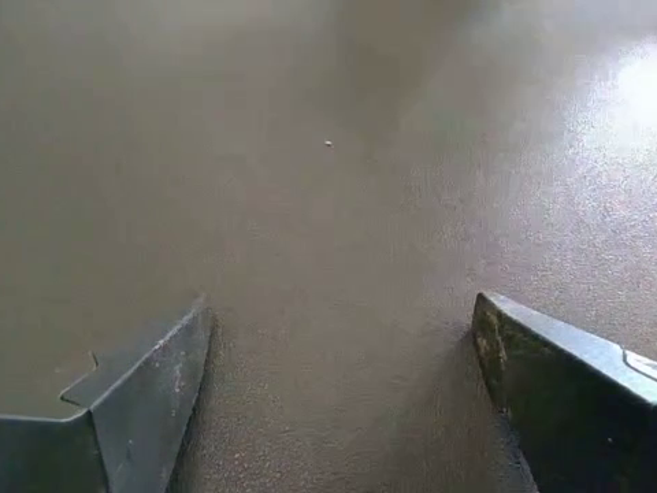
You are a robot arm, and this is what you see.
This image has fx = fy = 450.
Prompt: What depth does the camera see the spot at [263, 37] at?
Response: roughly 159 mm

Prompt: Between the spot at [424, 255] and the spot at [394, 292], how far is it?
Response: roughly 14 mm

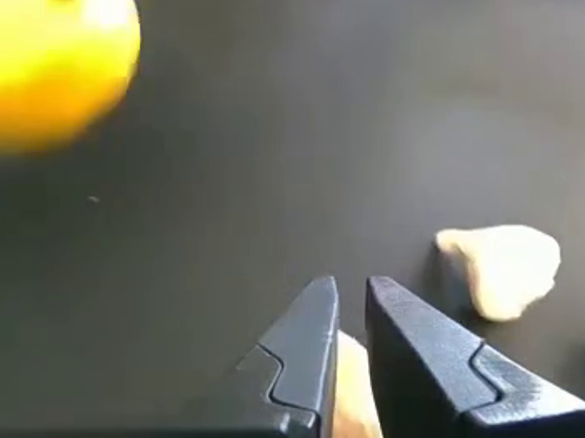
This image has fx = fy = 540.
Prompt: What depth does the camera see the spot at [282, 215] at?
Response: roughly 180 mm

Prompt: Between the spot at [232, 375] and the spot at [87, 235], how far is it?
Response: roughly 103 mm

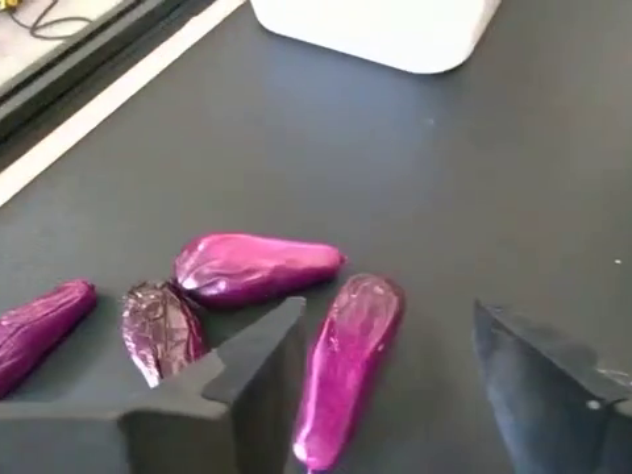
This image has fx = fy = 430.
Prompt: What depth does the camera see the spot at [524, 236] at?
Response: roughly 163 mm

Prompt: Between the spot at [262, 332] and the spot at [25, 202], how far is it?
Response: roughly 178 mm

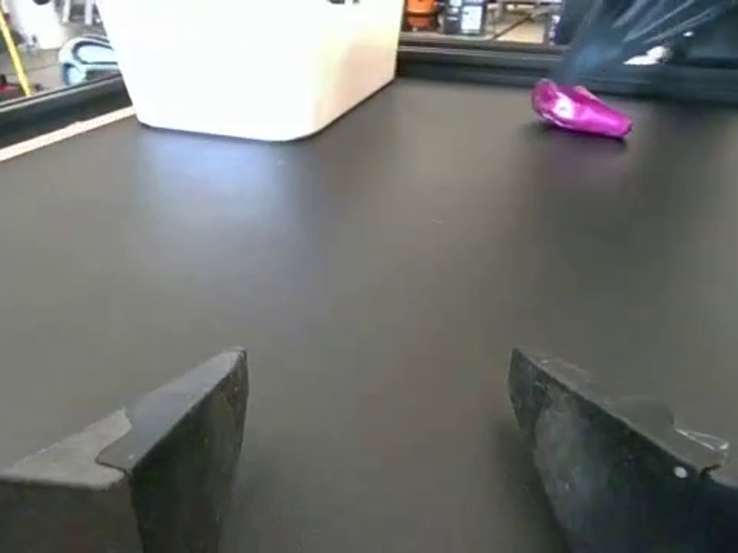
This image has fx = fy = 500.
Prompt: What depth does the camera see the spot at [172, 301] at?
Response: roughly 157 mm

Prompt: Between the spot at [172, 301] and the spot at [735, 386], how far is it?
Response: roughly 160 mm

